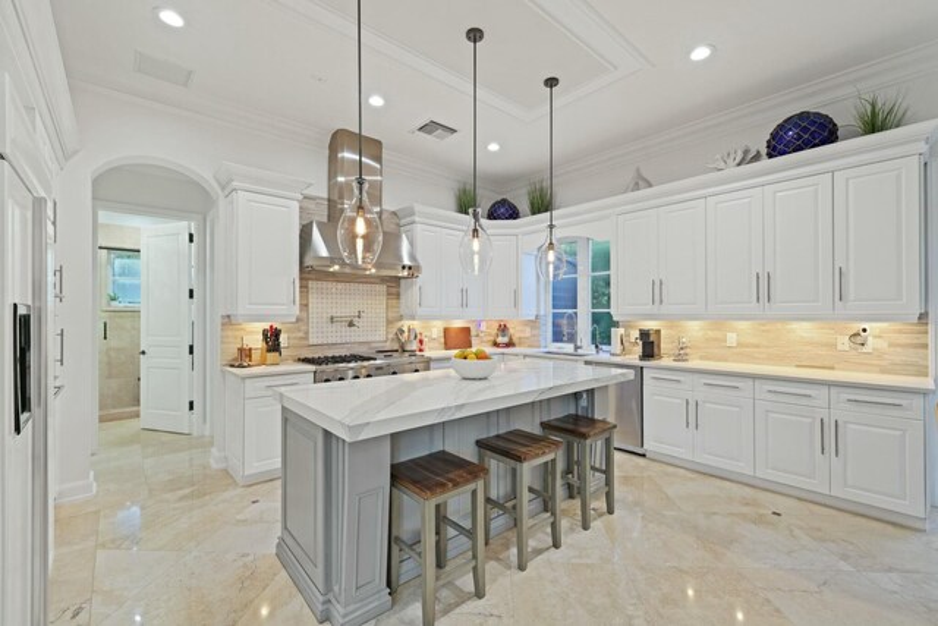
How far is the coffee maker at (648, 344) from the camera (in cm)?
432.8
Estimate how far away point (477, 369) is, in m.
2.814
